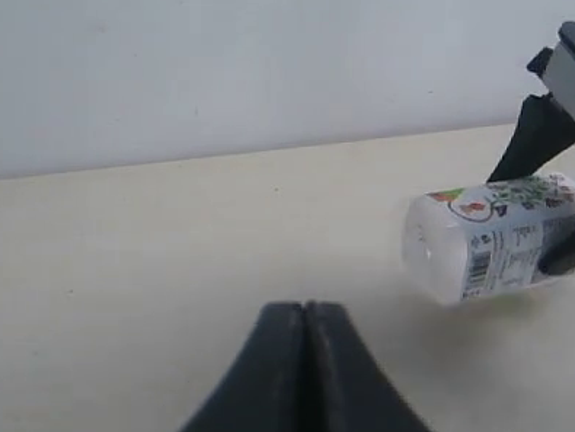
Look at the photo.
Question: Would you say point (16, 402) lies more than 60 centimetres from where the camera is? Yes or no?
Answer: No.

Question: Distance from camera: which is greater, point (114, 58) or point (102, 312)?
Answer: Point (114, 58).

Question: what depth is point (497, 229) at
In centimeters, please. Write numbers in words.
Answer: Thirty-eight centimetres.

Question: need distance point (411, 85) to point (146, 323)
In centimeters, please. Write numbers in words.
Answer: Thirty-nine centimetres.

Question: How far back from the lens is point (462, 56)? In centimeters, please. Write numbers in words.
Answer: Seventy-one centimetres.

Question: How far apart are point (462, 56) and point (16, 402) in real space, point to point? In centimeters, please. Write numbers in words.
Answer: Fifty-two centimetres.

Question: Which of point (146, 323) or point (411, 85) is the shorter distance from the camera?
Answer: Point (146, 323).

